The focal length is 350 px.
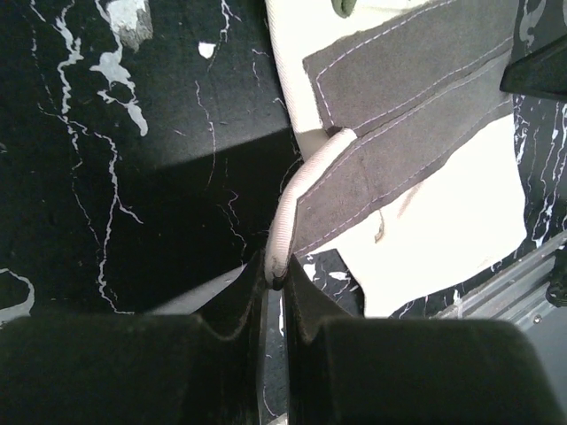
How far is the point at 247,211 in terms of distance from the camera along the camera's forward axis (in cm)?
14.6

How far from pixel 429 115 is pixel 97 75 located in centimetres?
14.0

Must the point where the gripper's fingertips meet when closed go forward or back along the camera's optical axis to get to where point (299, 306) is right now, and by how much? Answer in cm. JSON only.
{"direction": "back", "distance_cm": 6.3}

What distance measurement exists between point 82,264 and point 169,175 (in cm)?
4.4

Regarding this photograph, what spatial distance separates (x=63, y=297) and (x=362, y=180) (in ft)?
0.414

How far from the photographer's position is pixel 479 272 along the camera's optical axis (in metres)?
0.261

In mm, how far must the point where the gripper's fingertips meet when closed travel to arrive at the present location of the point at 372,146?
65

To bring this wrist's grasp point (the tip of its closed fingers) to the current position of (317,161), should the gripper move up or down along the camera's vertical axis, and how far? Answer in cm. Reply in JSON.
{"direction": "up", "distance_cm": 3.9}

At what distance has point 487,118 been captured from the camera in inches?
7.58

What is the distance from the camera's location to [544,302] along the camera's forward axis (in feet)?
1.120

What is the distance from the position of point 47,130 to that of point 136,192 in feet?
0.106

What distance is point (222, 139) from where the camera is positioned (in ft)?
0.430

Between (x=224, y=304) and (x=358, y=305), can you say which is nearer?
(x=224, y=304)

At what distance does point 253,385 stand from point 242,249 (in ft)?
0.281

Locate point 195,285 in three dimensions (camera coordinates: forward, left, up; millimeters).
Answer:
(146, 34, -29)

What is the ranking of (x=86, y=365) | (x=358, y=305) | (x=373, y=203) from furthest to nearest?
1. (x=358, y=305)
2. (x=373, y=203)
3. (x=86, y=365)

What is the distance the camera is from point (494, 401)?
2.9cm

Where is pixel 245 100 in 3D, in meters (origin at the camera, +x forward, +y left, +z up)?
(0.130, 0.012, 0.043)

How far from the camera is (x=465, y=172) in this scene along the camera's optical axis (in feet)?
0.640

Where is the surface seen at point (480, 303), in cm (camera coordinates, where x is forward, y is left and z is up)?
(27.8, -16.5, -7.1)

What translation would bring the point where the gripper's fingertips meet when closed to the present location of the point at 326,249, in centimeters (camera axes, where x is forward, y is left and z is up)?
(0.9, -2.3, 0.3)

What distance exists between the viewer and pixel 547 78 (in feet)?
0.588

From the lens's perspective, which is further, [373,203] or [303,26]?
[373,203]

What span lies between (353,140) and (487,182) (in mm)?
117

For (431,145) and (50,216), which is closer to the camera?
(50,216)

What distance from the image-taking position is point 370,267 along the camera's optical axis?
0.608 ft

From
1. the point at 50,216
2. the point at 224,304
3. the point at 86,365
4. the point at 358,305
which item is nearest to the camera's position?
the point at 86,365
